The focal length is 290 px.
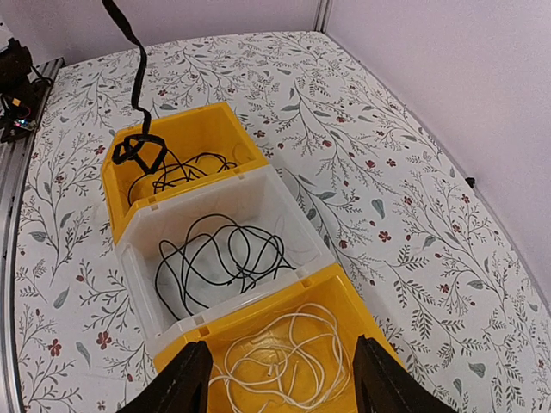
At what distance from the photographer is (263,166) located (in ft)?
0.97

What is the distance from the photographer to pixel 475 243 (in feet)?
1.22

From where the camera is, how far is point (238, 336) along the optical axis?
251 millimetres

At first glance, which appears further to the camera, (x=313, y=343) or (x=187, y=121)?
(x=187, y=121)

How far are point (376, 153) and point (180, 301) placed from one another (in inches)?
14.18

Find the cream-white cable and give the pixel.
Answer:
(284, 353)

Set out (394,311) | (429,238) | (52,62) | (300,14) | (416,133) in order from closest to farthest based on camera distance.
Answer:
(394,311) < (429,238) < (416,133) < (52,62) < (300,14)

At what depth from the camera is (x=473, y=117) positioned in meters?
0.43

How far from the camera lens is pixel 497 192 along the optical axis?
41.9 cm

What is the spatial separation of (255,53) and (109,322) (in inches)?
23.11

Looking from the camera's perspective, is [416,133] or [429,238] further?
[416,133]

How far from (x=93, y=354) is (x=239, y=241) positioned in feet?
0.68

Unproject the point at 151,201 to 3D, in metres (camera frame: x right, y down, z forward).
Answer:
(-0.115, -0.003, 0.255)

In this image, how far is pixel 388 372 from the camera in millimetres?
68

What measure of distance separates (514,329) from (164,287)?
0.46 meters

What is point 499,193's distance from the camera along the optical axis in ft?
1.36

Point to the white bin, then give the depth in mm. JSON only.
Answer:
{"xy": [297, 225], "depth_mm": 267}

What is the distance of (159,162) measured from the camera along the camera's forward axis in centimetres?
34.7

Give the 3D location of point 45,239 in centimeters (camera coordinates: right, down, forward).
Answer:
(-29.4, 4.4, 29.2)
